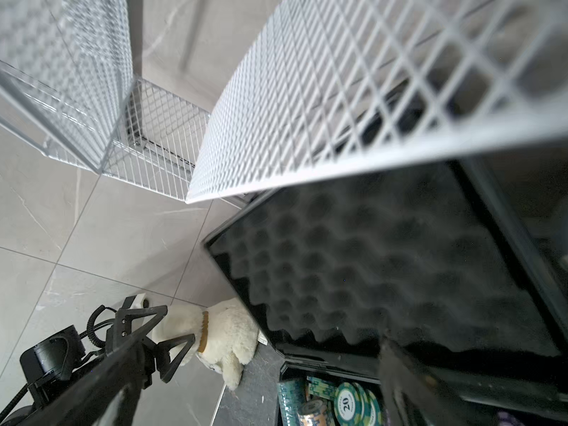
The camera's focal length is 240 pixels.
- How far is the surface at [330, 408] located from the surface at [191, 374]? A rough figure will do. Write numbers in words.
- four hundred seventy-seven millimetres
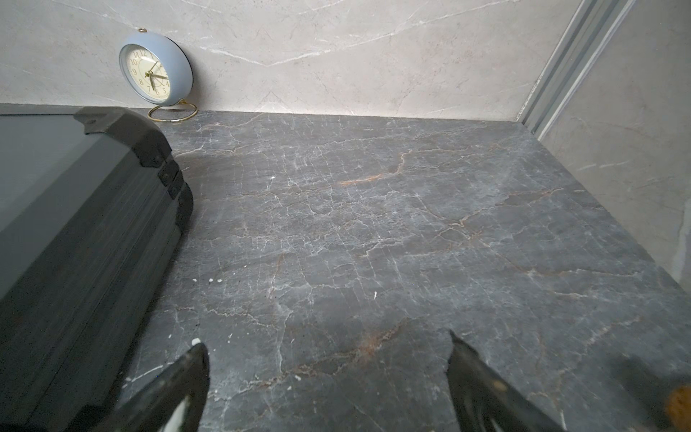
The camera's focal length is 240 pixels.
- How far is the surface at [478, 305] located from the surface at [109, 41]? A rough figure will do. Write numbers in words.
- six hundred two millimetres
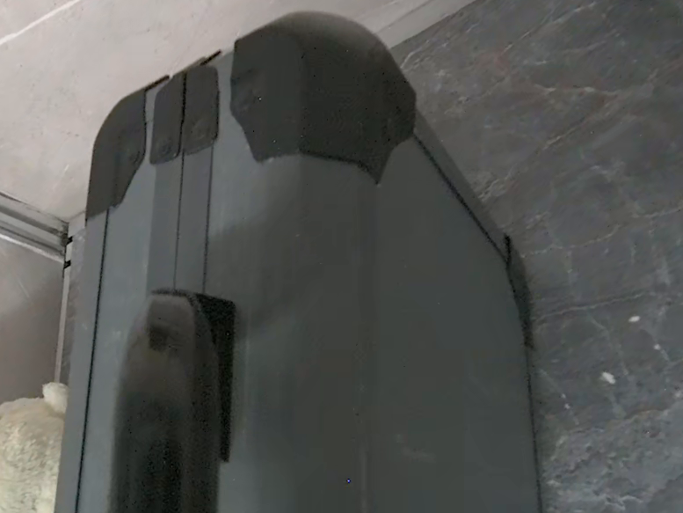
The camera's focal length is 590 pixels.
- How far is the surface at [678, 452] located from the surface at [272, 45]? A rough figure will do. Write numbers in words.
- two hundred thirty-five millimetres
